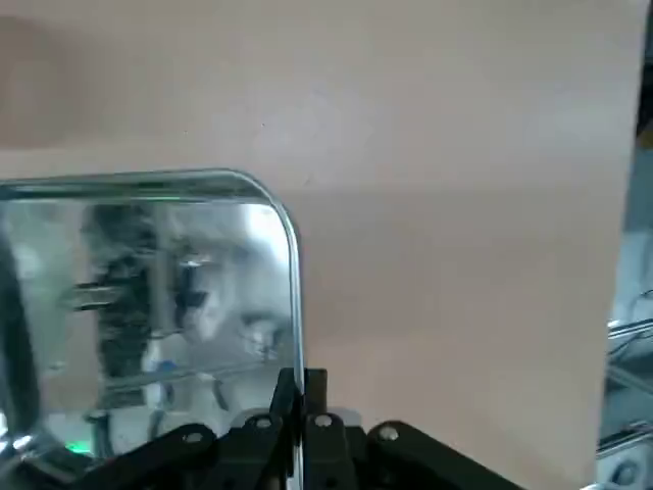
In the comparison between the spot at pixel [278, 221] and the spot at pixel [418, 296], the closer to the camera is the spot at pixel [278, 221].
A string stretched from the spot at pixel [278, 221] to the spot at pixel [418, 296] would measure 55.3 cm.
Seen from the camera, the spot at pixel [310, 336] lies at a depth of 62.0 cm.
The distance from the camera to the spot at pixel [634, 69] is 75.4 cm.
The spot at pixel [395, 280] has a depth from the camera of 65.6 cm.
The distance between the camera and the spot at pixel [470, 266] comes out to 70.4 cm.
